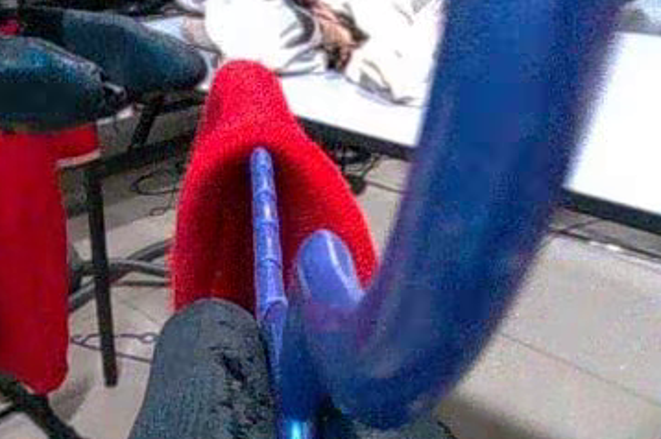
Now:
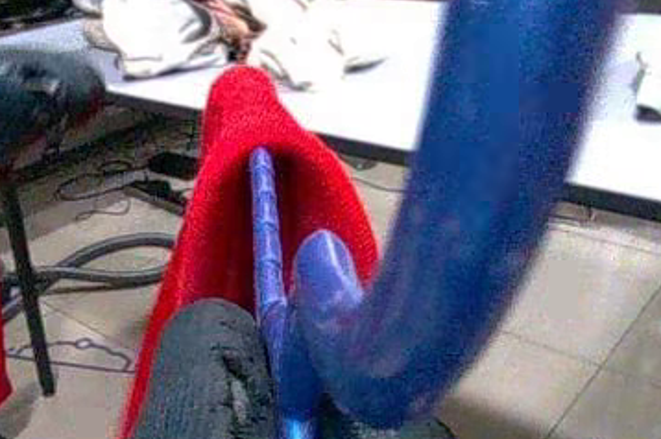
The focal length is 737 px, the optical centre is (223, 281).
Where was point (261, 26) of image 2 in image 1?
[363, 36]
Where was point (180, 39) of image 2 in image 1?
[280, 44]
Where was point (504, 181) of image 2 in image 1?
on the gripper
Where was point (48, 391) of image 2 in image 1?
[111, 382]
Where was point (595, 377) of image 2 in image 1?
out of view
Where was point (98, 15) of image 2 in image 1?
[200, 14]
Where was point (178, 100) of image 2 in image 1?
hidden
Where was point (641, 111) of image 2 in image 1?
out of view
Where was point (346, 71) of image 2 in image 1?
hidden
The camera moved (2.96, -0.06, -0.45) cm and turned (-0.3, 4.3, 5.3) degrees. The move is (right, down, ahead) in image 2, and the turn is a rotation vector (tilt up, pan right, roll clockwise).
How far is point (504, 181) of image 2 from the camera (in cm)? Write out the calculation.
Same point in image 1: it moves with the camera, so can't triangulate
Depth by eye ≈ 4.4 cm
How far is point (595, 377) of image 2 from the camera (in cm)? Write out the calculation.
Same point in image 1: out of view, so can't triangulate
Depth by eye ≈ 136.9 cm
